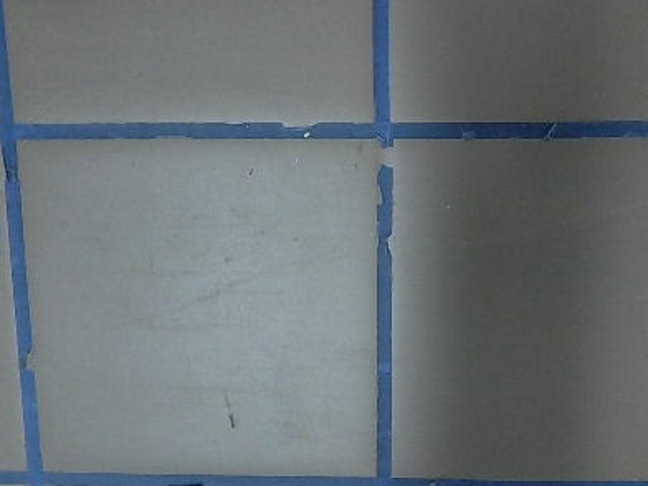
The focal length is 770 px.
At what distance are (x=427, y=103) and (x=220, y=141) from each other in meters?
0.131

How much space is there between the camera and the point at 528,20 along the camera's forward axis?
451 mm

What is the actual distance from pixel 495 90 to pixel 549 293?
0.134m

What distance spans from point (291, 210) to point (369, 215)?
0.050 metres

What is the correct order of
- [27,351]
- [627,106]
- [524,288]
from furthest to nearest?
[27,351], [524,288], [627,106]

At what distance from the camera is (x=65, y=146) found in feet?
1.629

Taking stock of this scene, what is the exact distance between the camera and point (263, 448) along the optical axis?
1.722 ft

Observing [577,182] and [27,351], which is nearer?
[577,182]

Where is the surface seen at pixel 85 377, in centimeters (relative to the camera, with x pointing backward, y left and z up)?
(-52.7, 15.9, -9.0)

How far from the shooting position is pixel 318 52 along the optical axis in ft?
1.536

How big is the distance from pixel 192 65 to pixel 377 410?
0.253 metres

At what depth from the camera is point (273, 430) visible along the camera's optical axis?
0.521m

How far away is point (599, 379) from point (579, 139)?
0.514 feet

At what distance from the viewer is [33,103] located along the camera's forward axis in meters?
0.493

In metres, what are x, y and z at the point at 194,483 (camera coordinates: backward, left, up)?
(-0.535, 0.088, -0.164)

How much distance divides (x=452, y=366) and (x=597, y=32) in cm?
22.8

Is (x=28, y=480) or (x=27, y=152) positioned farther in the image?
(x=28, y=480)

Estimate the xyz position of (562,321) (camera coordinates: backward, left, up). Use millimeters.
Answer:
(-486, -154, -51)

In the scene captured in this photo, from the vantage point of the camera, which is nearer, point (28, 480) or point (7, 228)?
point (7, 228)

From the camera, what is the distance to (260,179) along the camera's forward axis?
48.8 cm

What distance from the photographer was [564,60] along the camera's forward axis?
1.487ft

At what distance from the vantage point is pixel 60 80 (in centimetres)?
48.8

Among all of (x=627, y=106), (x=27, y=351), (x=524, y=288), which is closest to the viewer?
(x=627, y=106)
